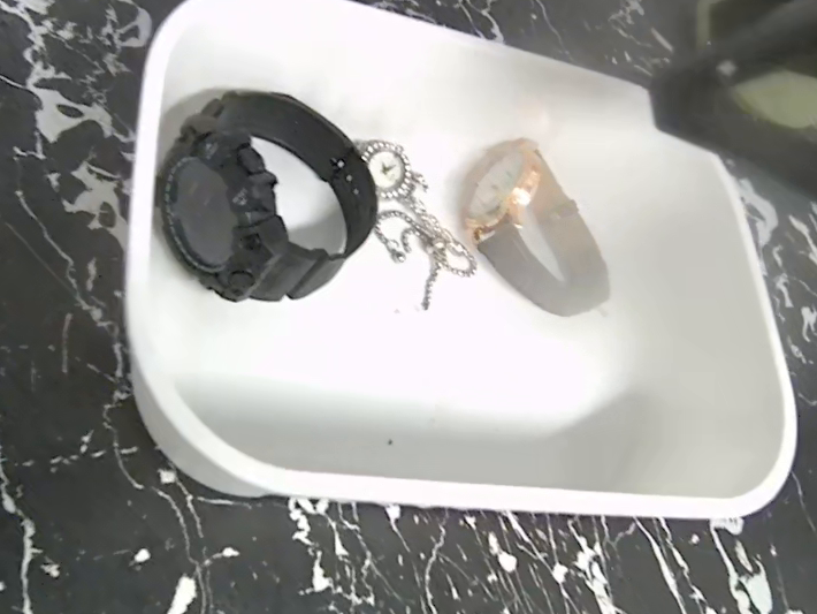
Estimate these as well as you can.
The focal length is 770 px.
Input: Would cropping away the left half of the photo leave the black watch @ column 228, row 239 in it?
[A] no
[B] yes
Output: A
Input: Seen by the camera, which item is not farther left, the beige watch @ column 512, row 181 or the black watch @ column 228, row 239?
[A] the beige watch
[B] the black watch
Output: A
